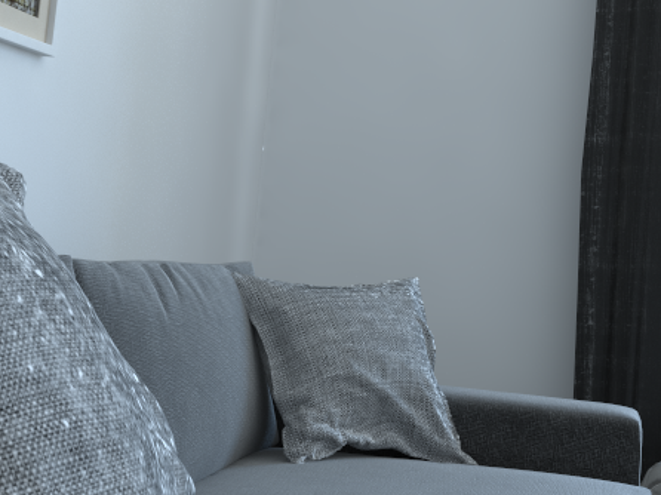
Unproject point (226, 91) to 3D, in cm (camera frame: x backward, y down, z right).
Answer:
(-363, -44, -29)

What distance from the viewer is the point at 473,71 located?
3952mm

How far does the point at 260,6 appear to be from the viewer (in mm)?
3890

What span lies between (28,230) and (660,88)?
2832mm

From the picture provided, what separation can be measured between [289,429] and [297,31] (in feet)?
6.33

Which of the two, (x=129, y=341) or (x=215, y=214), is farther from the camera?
(x=215, y=214)

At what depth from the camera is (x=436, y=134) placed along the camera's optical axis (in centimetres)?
397

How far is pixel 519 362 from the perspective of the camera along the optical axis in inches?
154

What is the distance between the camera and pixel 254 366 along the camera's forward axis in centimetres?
249

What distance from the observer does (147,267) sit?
83.3 inches

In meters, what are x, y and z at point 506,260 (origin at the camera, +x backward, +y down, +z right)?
(-3.93, 0.03, 0.52)

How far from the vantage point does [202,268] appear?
2386 mm

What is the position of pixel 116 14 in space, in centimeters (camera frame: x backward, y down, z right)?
(-278, -50, -46)

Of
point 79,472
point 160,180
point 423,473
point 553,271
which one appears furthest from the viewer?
point 553,271

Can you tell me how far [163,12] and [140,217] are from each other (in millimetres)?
488

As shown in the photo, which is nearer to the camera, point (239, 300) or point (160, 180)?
point (239, 300)

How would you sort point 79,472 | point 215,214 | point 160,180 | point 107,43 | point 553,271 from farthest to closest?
point 553,271
point 215,214
point 160,180
point 107,43
point 79,472

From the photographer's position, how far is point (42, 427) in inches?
38.0

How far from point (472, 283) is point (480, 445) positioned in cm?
133

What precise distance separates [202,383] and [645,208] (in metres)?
1.90

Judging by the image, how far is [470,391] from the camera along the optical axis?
275 cm

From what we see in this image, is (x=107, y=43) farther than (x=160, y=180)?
No

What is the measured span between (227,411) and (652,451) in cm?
181
